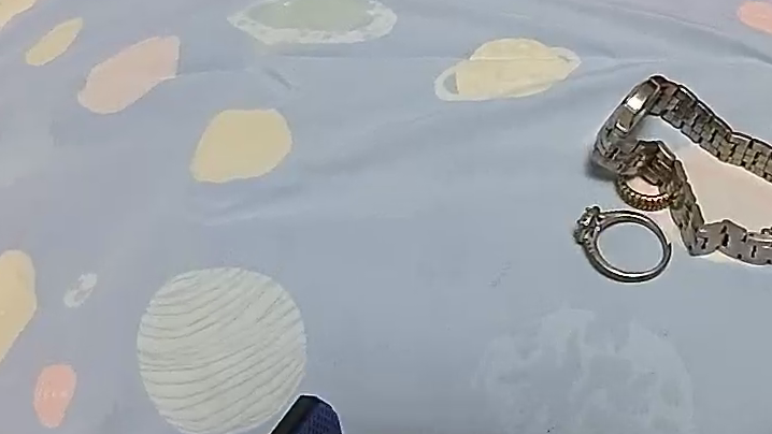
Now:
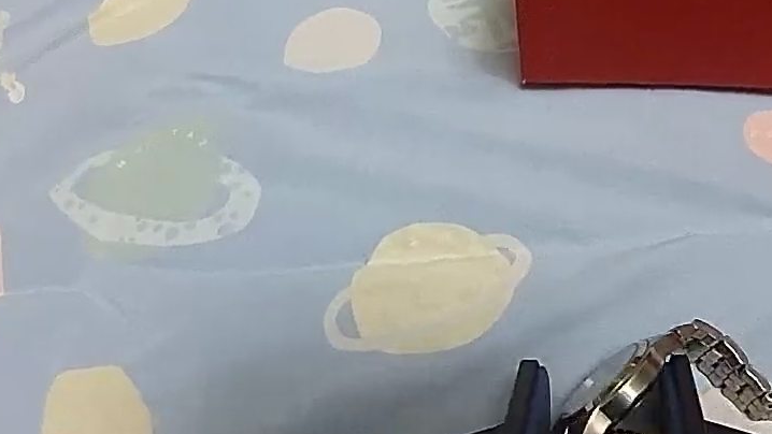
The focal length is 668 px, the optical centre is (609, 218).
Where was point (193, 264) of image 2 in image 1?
[341, 54]
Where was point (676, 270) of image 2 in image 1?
[679, 75]
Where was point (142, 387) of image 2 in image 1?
[289, 119]
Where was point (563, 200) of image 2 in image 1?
[607, 33]
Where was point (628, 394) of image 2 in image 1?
[633, 110]
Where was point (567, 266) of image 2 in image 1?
[604, 66]
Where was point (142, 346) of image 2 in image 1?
[293, 97]
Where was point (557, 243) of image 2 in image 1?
[599, 54]
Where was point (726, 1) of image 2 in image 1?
out of view
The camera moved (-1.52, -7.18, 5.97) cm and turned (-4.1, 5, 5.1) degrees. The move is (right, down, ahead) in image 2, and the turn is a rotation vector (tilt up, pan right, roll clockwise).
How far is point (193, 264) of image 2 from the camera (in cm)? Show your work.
In image 1: (341, 54)
Lens distortion: too large to triangulate
Depth ≈ 13.5 cm
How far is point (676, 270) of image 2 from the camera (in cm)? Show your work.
In image 1: (679, 75)
Lens distortion: small
Without the rotation = (679, 75) rotated by (4.1, -5, -5.1) degrees = (606, 22)
Disparity in y = 22 - 270 = -248 px
Pixels from centre = 22 - 218 = -196 px
Depth = (focal length * move down - pixels from centre * move ahead) / disparity = (668 * (-7.18) - (-196) * 5.97) / (-248) = (-4796.24 - (-1170.12)) / (-248) = -3626.12 / (-248) = 14.6 cm
